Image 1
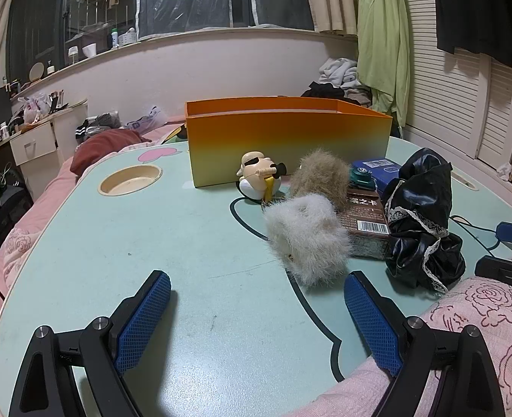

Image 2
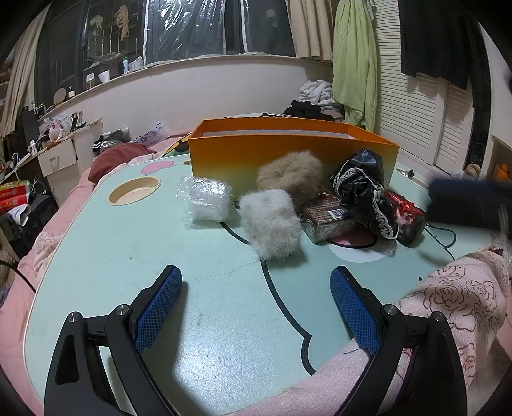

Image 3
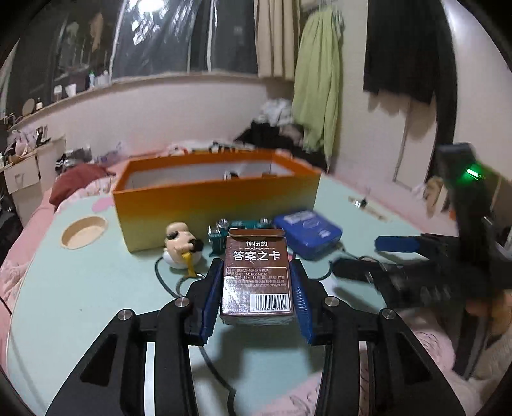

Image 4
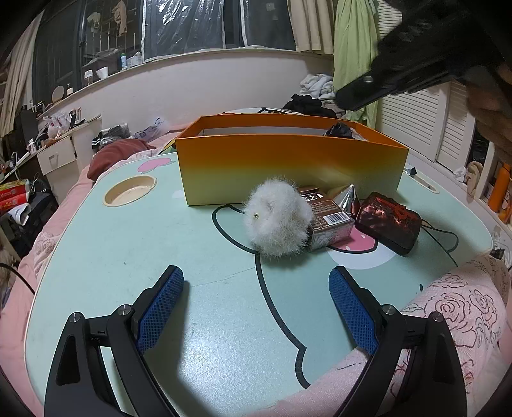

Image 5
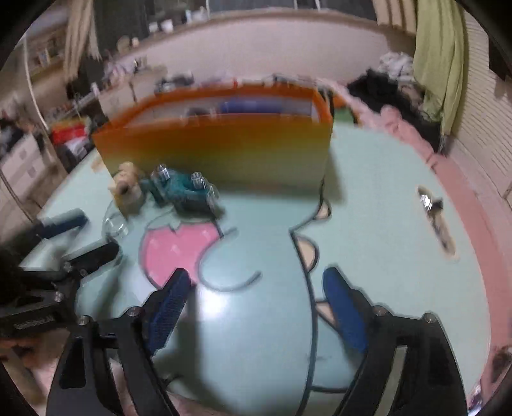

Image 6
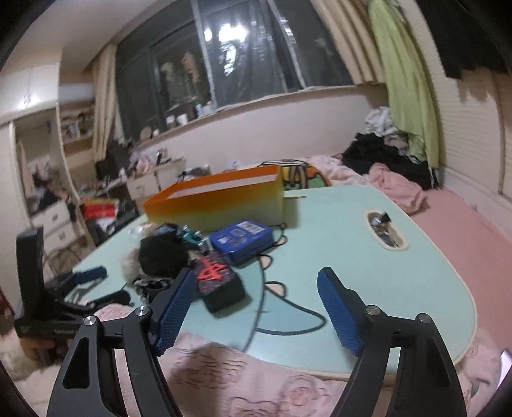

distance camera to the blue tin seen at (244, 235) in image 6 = 236 millimeters.
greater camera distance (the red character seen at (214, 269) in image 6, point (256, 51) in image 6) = Point (256, 51) in image 6.
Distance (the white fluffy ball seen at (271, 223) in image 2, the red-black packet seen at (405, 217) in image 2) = 126 millimeters.
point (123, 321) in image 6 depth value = 61 millimeters.
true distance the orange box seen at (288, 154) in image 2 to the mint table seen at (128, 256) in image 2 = 160 millimeters.
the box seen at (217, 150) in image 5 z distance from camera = 147 millimeters.
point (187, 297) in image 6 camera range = 96 millimeters.
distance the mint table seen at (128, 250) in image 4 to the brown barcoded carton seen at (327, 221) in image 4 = 160 millimeters.
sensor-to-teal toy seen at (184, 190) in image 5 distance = 137 millimeters.
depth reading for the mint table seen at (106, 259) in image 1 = 132 millimeters.
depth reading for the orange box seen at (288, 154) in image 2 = 166 millimeters.
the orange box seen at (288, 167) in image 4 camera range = 169 millimeters.
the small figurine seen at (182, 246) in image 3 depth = 154 millimeters.
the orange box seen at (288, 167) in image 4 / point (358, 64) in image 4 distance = 1201 millimeters.
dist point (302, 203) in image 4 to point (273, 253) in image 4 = 40 millimeters.
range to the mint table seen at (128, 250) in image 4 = 138 millimeters.
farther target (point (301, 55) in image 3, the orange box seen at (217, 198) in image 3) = Point (301, 55) in image 3.
